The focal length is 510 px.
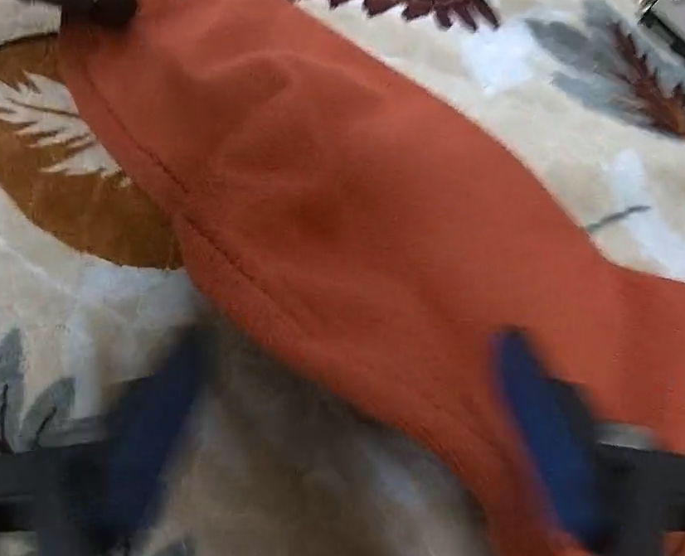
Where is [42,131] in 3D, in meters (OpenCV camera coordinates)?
(-0.122, -0.055, 0.174)

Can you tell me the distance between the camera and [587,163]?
222mm

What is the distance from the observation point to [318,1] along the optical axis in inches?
9.25

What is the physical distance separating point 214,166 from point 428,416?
0.11 meters

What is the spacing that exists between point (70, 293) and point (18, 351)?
28 millimetres

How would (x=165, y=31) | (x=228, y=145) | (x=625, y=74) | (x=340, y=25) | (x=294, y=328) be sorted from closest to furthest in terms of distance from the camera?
(x=294, y=328)
(x=228, y=145)
(x=165, y=31)
(x=340, y=25)
(x=625, y=74)

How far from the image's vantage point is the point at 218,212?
0.17 meters

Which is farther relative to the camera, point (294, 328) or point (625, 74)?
point (625, 74)

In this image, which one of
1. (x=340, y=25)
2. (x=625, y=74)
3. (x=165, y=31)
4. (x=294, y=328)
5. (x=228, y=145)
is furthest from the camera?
(x=625, y=74)

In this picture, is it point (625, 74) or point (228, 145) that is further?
point (625, 74)

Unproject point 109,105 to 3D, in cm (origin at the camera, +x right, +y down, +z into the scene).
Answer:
(-9.6, -6.8, 18.5)

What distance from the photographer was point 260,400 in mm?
154

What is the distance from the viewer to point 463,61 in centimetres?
23.7

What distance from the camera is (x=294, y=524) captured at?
0.14 m

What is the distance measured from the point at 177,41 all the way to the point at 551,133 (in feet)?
0.59

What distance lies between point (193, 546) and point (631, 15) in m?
0.38

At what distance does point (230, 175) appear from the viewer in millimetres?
173

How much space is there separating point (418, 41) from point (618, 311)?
16.3 cm

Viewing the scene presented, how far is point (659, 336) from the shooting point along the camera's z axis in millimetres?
161

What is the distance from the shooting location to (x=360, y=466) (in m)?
0.15

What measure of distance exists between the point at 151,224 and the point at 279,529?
109 millimetres

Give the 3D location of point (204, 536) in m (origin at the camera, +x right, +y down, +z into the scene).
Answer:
(-0.040, 0.078, 0.135)

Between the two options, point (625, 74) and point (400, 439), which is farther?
point (625, 74)
